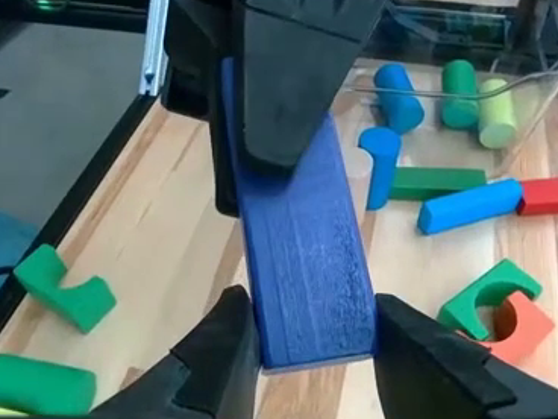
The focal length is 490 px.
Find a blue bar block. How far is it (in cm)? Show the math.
Position in the image: (451, 211)
Opposite edges: (419, 220), (521, 192)
Span in the image = √((521 − 419)² + (220 − 192)²) = 106 px
Physical span ≈ 7.9 cm
Depth = focal length × physical span ÷ span in the image = 490 × 7.9 ÷ 106 = 36.5 cm
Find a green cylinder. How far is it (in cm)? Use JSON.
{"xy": [461, 110], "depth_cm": 42.0}
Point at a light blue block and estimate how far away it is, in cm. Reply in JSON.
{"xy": [379, 141], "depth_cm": 34.6}
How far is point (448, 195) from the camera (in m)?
0.364
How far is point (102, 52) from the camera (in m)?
2.102
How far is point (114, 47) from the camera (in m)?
2.123
